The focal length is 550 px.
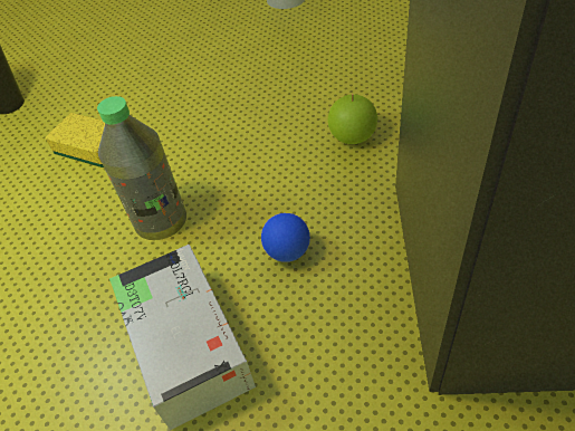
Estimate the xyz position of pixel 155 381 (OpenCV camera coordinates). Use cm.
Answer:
(-12.1, 15.2, 49.7)

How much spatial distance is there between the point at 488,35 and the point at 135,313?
0.41 metres

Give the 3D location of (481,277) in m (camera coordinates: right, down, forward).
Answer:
(0.133, 0.042, 0.373)

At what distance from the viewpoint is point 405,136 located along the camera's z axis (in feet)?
1.94

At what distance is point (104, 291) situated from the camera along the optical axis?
0.64m

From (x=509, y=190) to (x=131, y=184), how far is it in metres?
0.43

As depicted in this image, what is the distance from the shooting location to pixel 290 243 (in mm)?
606

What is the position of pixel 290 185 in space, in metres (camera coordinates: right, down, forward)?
(0.004, -0.039, 0.727)

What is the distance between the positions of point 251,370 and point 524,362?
0.26 metres

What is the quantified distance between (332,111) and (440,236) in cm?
35.1

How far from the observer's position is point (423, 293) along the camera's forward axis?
1.729ft

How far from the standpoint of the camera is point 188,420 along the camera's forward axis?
52.8 cm

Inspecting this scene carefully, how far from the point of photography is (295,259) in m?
0.63

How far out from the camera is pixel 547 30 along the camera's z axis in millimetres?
235

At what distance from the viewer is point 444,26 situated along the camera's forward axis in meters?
0.38

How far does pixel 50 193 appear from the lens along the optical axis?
0.76 metres

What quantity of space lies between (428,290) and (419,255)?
0.166ft
